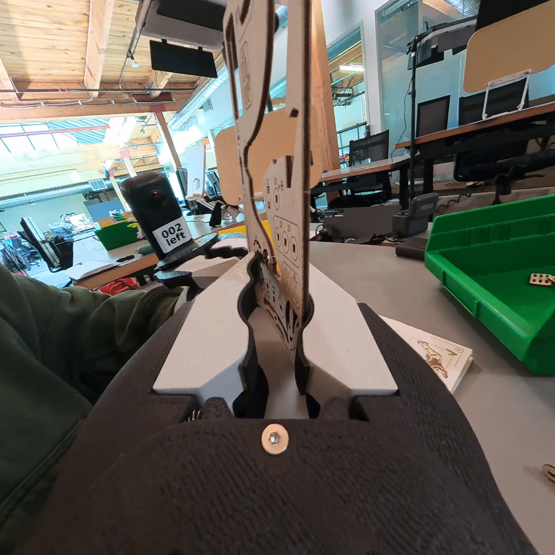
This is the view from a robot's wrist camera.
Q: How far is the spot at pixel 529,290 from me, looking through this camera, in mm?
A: 301
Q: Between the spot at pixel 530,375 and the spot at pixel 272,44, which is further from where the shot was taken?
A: spot at pixel 530,375
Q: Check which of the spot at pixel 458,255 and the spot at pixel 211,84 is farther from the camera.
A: spot at pixel 211,84
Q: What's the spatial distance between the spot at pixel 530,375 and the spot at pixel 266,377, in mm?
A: 251
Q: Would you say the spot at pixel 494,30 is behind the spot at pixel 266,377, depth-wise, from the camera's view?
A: yes
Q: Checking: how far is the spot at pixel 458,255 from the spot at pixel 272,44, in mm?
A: 390
